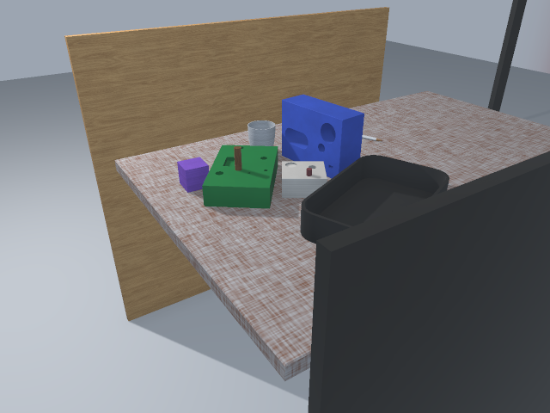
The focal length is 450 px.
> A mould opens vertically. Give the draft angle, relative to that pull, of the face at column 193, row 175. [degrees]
0 degrees
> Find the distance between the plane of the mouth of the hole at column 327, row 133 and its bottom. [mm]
32 mm
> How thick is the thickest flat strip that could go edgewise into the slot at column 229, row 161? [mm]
19 mm
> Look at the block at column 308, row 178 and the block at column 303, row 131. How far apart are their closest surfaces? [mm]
17 mm
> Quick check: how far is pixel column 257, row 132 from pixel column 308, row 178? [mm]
226 mm
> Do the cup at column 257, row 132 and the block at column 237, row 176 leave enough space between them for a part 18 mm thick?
Yes
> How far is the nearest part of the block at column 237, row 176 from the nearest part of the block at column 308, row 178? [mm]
13 mm
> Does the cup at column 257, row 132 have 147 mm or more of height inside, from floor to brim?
No
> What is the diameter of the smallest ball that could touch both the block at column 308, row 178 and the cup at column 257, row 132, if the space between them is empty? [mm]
120 mm
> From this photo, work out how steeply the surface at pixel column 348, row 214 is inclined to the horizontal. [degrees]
0 degrees
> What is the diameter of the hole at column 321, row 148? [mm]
20 mm
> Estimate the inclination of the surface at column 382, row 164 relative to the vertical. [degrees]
0 degrees
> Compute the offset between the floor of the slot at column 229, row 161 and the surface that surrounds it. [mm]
9 mm
